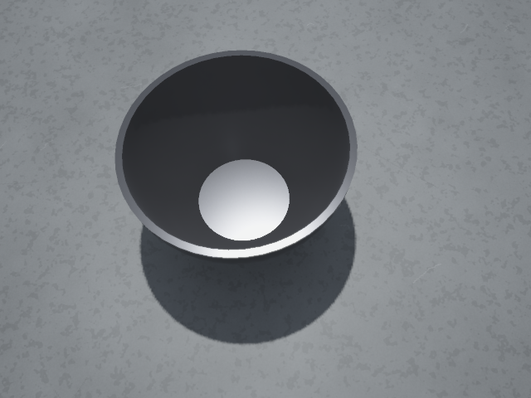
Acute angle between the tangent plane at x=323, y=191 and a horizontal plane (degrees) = 61
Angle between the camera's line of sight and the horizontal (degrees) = 63
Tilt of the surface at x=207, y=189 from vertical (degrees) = 90
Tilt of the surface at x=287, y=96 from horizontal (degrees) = 69
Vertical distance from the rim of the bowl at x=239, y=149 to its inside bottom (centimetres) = 4.9
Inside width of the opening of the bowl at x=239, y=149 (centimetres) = 9.3
